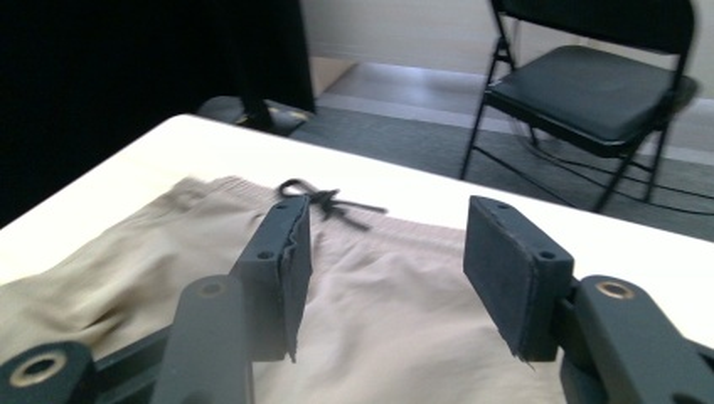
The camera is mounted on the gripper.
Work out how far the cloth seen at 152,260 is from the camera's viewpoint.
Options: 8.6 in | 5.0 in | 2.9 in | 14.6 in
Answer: 14.6 in
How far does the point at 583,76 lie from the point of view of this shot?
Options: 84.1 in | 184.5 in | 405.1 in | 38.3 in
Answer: 38.3 in
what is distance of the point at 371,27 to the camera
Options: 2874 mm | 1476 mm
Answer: 1476 mm
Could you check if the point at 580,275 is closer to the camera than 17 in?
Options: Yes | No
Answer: Yes
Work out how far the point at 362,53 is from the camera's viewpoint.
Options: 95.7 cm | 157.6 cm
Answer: 157.6 cm
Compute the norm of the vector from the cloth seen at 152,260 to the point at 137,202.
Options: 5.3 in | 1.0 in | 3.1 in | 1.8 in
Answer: 5.3 in
